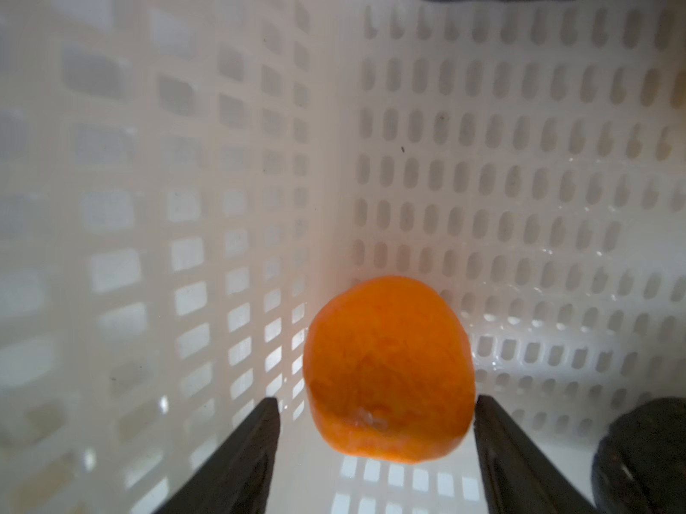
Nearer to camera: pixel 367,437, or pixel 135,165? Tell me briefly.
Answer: Between pixel 367,437 and pixel 135,165, the one closer to the camera is pixel 135,165.
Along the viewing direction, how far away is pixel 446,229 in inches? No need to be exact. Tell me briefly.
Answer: In this image, the depth of pixel 446,229 is roughly 4 in.
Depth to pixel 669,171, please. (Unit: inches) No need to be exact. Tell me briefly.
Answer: The estimated depth of pixel 669,171 from the camera is 3 in.
